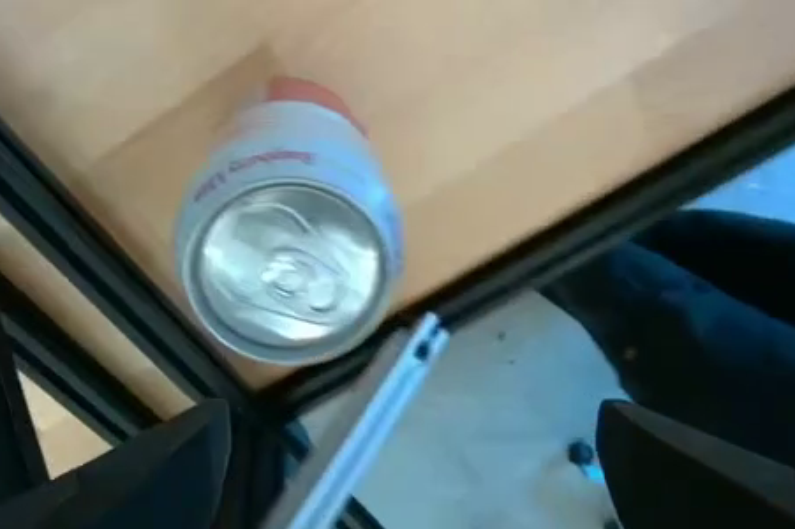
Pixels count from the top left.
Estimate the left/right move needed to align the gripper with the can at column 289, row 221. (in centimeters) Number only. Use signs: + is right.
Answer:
-2.8
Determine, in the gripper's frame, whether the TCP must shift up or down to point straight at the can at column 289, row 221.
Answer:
up
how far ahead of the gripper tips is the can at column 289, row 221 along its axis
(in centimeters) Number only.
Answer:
5.5
